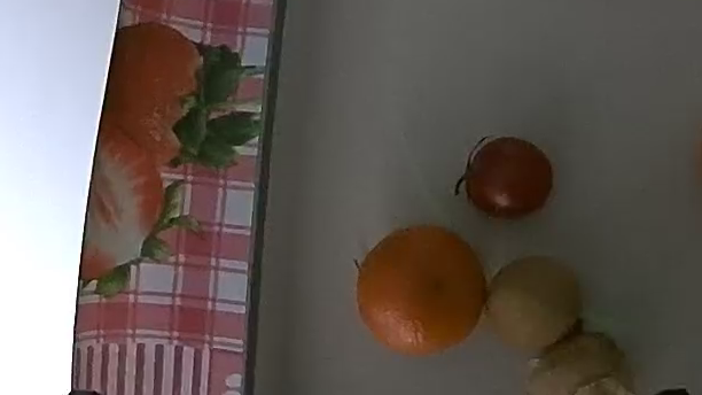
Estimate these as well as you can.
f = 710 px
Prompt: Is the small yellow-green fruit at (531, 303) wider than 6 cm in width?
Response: no

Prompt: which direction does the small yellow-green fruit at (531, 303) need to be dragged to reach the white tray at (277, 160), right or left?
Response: left

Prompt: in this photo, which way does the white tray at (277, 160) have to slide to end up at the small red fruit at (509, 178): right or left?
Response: right

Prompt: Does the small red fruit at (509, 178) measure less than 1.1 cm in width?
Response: no

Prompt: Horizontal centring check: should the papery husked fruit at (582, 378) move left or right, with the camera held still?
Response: left

